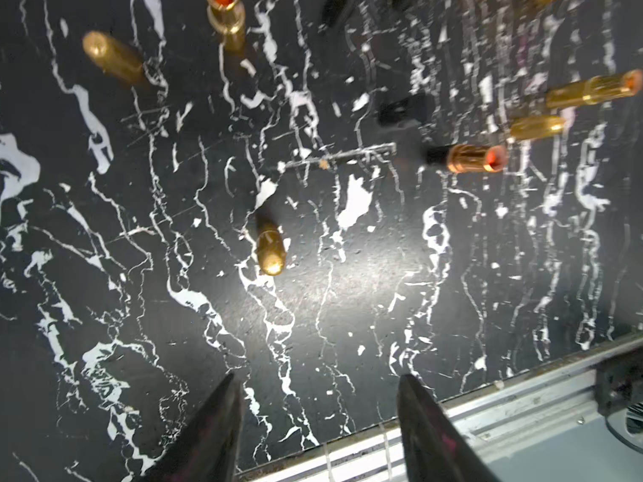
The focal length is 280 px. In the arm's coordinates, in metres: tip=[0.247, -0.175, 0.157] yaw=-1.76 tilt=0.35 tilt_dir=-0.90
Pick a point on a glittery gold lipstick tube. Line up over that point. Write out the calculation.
Glittery gold lipstick tube: at (224, 10)
Spot straight below the gripper: (282, 258)
Gap right in the image: about -0.030 m
Gap up in the image: about 0.141 m
Image right, in the arm's axes = (cos(yaw), sin(yaw)) = (cos(-1.76), sin(-1.76)) = (-0.188, -0.982)
Image up, in the arm's axes = (-sin(yaw), cos(yaw)) = (0.982, -0.188)
Move = gap right * image right + gap up * image up = -0.030 * (-0.188, -0.982) + 0.141 * (0.982, -0.188) = (0.144, 0.003) m
Goal = tip + move = (0.247, -0.175) + (0.144, 0.003) = (0.391, -0.172) m
Length of the move = sqrt(0.144^2 + 0.003^2) = 0.144 m
Lined up before the move (within 0.02 m)? 0.144 >= 0.02, so no
